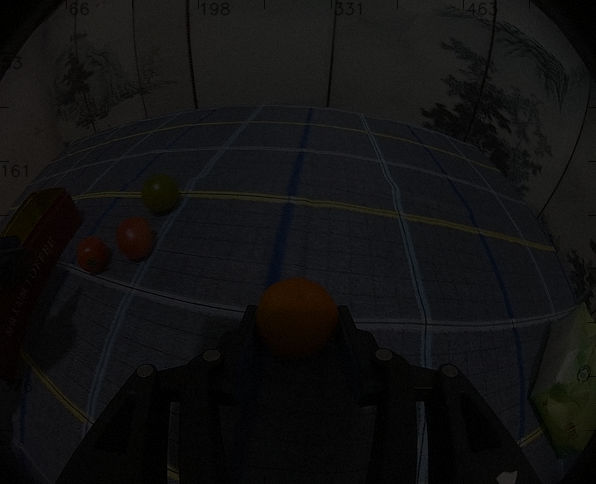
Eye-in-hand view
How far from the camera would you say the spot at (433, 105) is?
52.1 cm

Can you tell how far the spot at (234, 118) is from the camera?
35.5 cm

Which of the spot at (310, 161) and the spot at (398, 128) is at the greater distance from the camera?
The spot at (398, 128)

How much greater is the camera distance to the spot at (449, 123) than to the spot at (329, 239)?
36.1 cm

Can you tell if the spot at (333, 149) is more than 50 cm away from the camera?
No

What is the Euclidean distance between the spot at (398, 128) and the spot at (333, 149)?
21.0 cm

